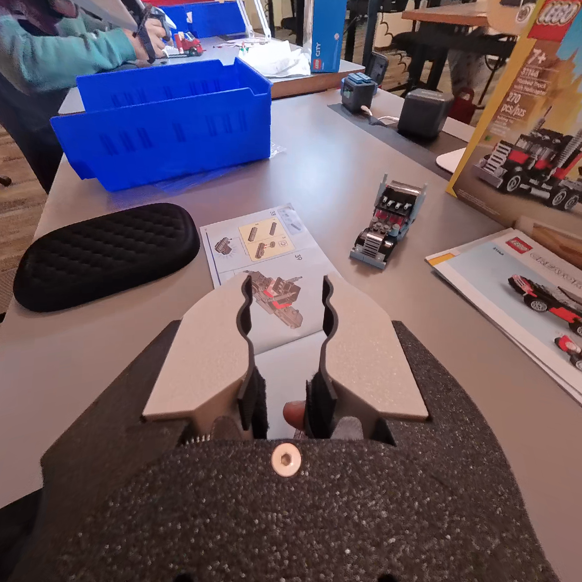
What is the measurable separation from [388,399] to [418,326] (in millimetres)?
174

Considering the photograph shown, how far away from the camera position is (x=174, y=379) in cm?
7.0

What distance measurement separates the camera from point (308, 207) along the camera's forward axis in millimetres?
336

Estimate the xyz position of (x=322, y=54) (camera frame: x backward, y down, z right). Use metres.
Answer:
(-0.617, -0.598, 0.081)

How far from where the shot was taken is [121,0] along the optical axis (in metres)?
0.237

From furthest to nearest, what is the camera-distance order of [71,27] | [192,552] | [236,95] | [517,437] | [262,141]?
1. [71,27]
2. [262,141]
3. [236,95]
4. [517,437]
5. [192,552]

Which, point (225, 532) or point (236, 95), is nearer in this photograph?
point (225, 532)

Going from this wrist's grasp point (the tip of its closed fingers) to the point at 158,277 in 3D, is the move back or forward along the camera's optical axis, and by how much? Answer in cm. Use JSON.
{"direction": "forward", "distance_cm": 11.8}

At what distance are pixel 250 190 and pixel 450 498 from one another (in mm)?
384

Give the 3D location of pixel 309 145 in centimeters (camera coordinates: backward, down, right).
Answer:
(-45.6, -27.1, 3.5)

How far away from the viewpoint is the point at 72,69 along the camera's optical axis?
65.5cm

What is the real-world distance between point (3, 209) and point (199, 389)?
8.552 feet

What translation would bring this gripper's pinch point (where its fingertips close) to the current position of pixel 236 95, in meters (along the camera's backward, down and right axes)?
(-0.188, -0.258, -0.073)

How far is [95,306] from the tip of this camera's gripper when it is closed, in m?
0.218

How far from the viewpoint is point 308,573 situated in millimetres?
37

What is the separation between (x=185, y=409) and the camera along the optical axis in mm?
63

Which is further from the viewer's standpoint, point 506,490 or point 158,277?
point 158,277

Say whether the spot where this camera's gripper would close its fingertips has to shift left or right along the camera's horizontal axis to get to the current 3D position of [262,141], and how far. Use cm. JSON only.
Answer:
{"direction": "left", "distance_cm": 4.5}

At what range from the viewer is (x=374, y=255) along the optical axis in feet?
0.849

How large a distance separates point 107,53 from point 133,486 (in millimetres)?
1058

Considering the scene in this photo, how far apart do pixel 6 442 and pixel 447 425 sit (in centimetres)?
27.5

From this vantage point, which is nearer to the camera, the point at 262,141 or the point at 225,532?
the point at 225,532

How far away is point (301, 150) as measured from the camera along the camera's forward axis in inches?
17.56

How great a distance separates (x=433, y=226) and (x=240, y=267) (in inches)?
9.39

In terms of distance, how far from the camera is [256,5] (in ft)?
2.921

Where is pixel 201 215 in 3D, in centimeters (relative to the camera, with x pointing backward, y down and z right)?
(-33.2, -10.2, -12.2)

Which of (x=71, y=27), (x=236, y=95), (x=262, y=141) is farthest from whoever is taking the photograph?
(x=71, y=27)
